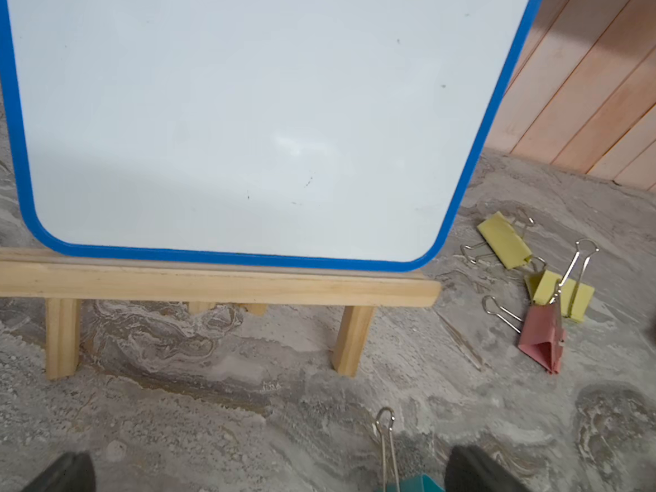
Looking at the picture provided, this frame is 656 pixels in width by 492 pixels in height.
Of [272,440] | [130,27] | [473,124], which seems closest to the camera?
[130,27]

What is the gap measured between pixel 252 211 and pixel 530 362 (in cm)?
27.2

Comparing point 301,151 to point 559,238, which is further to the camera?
point 559,238

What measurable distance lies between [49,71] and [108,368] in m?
0.153

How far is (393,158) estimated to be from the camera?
7.18 inches

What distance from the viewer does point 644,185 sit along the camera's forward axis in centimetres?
63.9

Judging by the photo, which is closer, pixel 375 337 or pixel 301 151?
pixel 301 151

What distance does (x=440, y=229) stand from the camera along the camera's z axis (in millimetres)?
211

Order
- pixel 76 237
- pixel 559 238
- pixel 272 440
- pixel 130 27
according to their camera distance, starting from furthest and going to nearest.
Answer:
pixel 559 238 → pixel 272 440 → pixel 76 237 → pixel 130 27

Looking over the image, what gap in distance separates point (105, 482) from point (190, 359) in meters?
0.073

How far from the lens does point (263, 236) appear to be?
0.585ft

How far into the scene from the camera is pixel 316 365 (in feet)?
0.841

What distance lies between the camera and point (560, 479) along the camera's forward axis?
0.917 ft

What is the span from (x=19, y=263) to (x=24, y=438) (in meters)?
0.095

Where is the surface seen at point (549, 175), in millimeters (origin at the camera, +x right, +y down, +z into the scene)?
(281, -86, 539)

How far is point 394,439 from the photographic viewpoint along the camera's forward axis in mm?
248

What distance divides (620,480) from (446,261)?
0.604ft

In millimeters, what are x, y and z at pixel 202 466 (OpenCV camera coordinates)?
(-69, 113, 196)

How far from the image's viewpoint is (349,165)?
0.177 meters

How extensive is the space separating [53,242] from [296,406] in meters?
0.163

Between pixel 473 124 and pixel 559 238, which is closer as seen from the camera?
pixel 473 124

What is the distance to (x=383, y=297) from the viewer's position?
0.665 ft

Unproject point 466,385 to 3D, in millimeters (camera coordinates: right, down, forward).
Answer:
(98, 95, 294)
